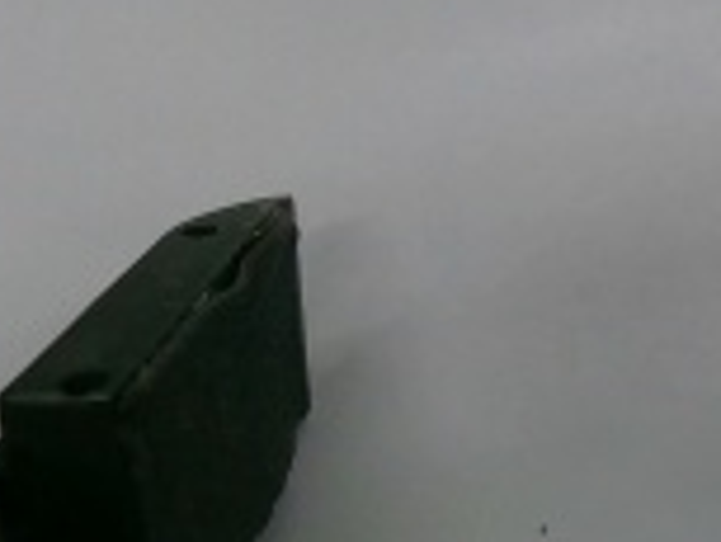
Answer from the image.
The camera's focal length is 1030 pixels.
- How far back from the lens is the point at (x=237, y=360) in cm?
- About 8.1 centimetres
- Let me know the depth of the point at (x=209, y=501). Use cm.
- About 7.6 centimetres
- Can you measure the point at (x=91, y=129) to the point at (x=247, y=308) in cm?
- About 5.5 centimetres
- Find the depth of the point at (x=247, y=308). Use cm.
- About 8.3 centimetres
- depth of the point at (x=91, y=129)
Use cm.
- About 13.0 centimetres
- How far away does the point at (x=558, y=450) sit from the point where this was shot in cm?
- About 10.2 centimetres
